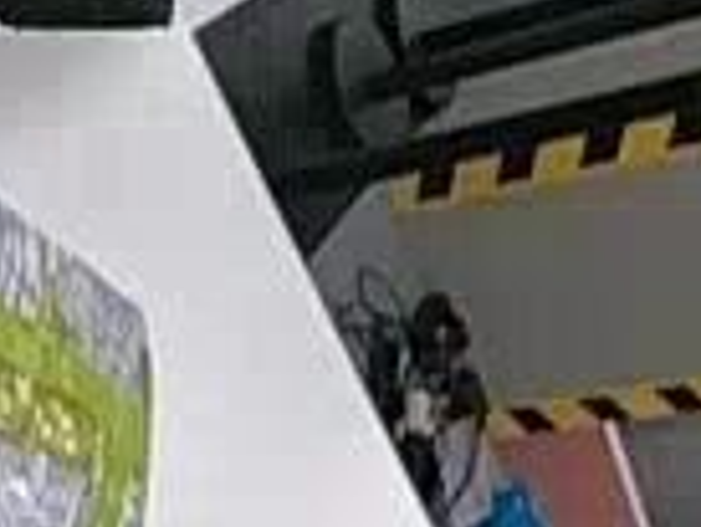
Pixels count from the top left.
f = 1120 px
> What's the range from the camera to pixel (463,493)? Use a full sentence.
Measured from the camera, pixel (463,493) is 2392 mm away.
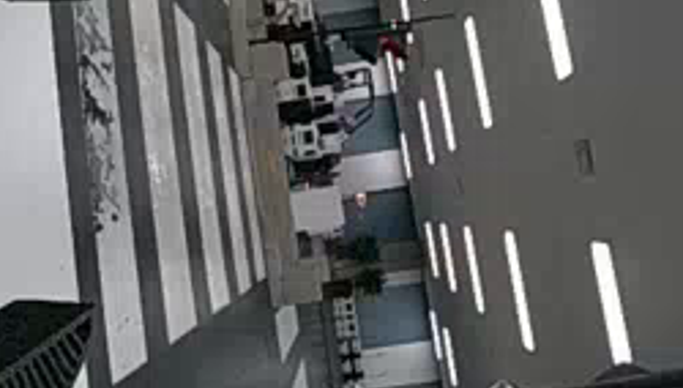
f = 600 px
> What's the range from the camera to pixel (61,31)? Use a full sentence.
Measured from the camera, pixel (61,31) is 2299 mm away.
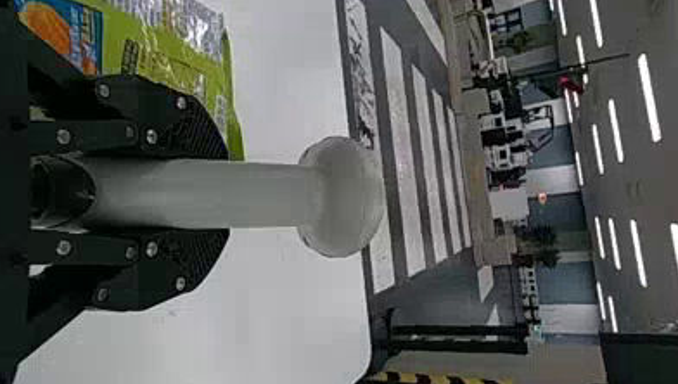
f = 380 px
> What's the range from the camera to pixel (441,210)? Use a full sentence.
Measured from the camera, pixel (441,210) is 4547 mm away.
